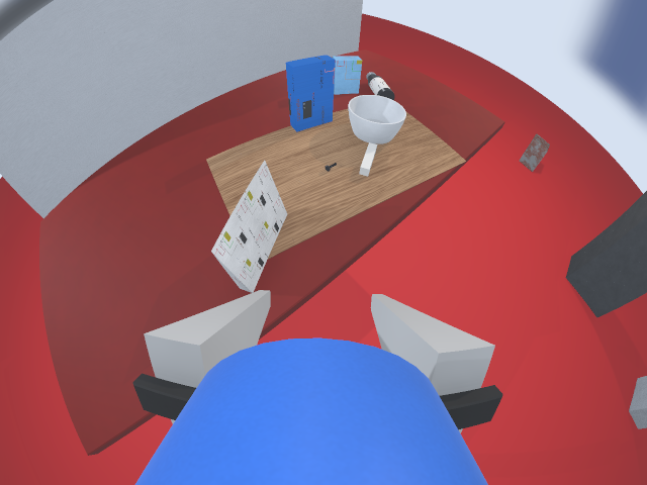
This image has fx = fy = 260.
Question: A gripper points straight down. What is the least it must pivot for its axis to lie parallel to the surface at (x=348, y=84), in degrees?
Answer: 0

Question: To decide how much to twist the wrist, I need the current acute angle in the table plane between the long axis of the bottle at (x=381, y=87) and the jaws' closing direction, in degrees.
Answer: 79

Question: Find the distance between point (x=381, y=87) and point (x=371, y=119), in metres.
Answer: 0.121

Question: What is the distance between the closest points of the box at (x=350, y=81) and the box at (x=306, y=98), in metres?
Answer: 0.114

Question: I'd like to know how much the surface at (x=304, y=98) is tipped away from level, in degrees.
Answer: 90

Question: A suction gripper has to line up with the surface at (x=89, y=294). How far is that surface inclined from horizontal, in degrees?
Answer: 0

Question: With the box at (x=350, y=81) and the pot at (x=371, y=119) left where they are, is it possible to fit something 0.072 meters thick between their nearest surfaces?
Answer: yes

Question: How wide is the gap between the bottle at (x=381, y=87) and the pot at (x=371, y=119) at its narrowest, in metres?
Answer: 0.074

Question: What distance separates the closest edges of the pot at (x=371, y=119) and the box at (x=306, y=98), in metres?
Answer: 0.035

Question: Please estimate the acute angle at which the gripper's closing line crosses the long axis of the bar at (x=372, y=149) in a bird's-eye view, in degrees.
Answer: 73

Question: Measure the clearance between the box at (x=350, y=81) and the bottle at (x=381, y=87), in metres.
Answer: 0.033

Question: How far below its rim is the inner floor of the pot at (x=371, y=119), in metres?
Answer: 0.057

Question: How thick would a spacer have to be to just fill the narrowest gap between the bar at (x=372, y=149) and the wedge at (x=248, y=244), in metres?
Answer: 0.155

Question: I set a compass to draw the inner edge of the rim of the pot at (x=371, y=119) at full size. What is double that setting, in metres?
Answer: 0.116

